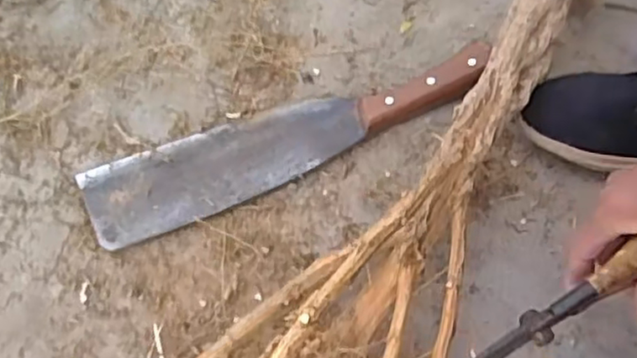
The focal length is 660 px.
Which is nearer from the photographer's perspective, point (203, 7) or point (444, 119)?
point (444, 119)

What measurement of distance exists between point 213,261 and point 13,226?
0.601 ft

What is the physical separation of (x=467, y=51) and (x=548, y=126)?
105 millimetres

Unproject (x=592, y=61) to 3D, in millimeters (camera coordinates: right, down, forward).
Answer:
(257, -110, 617)

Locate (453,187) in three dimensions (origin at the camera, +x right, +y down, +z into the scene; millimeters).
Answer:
(99, 6, 484)

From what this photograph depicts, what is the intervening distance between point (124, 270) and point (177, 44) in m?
0.231

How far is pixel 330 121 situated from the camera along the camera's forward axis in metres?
0.586

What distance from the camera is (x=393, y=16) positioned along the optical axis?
25.77 inches

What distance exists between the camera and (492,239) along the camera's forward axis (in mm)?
548

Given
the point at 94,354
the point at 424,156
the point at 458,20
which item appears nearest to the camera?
the point at 94,354

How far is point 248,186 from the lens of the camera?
56.8cm

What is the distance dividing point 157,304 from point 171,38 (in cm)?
26.8

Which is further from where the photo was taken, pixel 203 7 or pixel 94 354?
pixel 203 7

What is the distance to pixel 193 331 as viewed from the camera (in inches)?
20.74

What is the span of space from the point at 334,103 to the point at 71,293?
0.280 metres

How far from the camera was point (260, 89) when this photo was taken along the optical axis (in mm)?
623

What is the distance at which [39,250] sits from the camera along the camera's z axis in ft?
1.859

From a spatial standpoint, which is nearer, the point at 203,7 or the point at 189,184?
the point at 189,184

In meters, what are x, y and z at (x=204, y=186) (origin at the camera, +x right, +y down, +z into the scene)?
(-0.099, 0.007, 0.571)

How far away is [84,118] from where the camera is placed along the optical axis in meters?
0.618

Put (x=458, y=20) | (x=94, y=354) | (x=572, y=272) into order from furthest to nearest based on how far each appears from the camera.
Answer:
1. (x=458, y=20)
2. (x=94, y=354)
3. (x=572, y=272)

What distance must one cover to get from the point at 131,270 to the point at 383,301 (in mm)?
220

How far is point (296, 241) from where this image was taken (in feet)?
1.818
